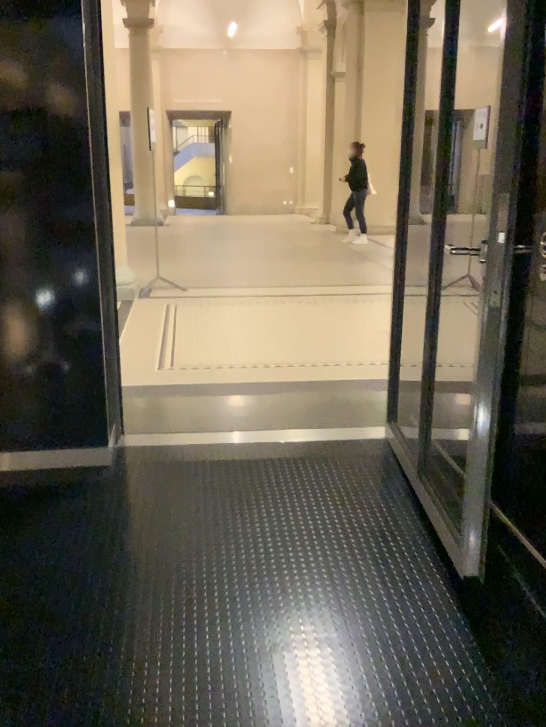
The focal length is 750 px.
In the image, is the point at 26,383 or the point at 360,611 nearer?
the point at 360,611

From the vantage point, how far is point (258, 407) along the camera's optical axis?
418 centimetres

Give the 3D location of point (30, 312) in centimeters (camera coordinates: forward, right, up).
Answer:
(310, -101, 21)

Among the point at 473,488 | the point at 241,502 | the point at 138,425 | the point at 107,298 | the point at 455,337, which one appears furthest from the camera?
the point at 138,425

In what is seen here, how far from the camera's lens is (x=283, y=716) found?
76.8 inches

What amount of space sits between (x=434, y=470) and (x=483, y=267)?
1.01 m

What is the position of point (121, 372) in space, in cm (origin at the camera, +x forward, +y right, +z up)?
(463, -94, -6)

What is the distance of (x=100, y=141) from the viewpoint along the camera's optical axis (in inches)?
129

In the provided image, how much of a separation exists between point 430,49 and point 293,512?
1780 mm

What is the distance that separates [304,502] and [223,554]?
1.68ft

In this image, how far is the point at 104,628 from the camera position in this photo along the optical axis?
228 centimetres

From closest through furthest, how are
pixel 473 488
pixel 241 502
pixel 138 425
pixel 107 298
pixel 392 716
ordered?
pixel 392 716 < pixel 473 488 < pixel 241 502 < pixel 107 298 < pixel 138 425

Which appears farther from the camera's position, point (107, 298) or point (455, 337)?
point (107, 298)

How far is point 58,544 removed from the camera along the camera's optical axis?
8.95 feet

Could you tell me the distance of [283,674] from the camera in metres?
2.10

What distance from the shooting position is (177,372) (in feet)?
15.4

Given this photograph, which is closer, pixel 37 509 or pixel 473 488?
pixel 473 488

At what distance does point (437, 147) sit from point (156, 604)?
6.03 feet

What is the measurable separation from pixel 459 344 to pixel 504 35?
3.81 feet

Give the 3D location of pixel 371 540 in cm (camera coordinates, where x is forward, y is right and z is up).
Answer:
(278, 36, -66)

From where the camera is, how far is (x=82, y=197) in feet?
10.4

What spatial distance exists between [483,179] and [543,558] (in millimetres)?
1195

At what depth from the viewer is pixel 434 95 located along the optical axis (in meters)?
2.64
